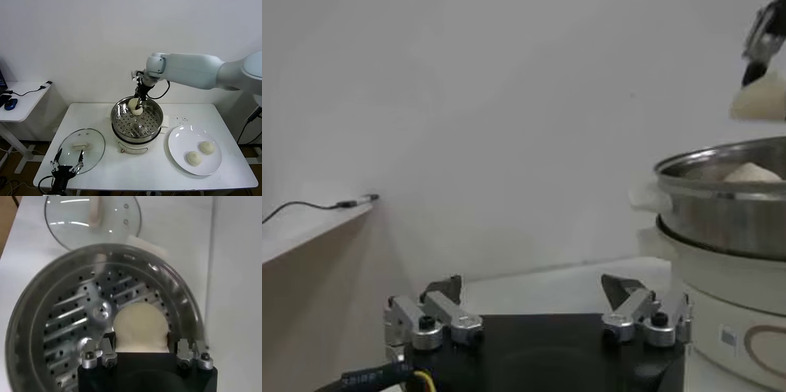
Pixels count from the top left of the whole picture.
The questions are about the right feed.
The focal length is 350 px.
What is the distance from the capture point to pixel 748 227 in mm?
320

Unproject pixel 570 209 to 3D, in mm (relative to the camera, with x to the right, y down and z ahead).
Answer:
(93, 27, 720)

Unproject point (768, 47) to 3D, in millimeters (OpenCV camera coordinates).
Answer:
(290, -177, 423)

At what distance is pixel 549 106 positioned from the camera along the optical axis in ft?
2.25

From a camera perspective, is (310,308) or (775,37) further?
(310,308)

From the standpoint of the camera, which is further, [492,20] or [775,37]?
[492,20]

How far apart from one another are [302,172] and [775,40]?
840 mm

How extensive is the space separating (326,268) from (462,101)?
0.48 metres

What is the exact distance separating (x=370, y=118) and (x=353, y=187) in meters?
0.15

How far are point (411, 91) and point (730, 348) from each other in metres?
0.66

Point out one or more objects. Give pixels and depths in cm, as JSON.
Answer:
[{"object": "steamer", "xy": [767, 209], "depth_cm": 30.5}]

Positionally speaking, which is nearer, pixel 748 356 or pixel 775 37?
pixel 748 356

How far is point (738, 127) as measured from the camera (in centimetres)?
67.8

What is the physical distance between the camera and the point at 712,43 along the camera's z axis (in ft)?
2.14

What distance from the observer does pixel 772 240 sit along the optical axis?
30.9 cm

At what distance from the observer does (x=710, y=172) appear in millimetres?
526

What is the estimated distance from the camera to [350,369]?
80.7 cm

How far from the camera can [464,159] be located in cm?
71.0
